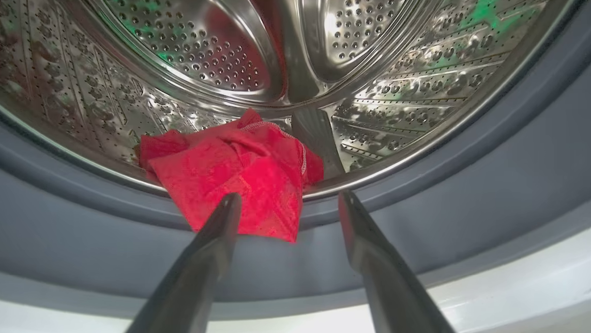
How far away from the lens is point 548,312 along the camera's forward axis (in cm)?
14.9

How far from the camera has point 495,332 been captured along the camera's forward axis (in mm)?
166

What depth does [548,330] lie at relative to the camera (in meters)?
0.15

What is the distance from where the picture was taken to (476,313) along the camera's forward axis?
0.16 metres
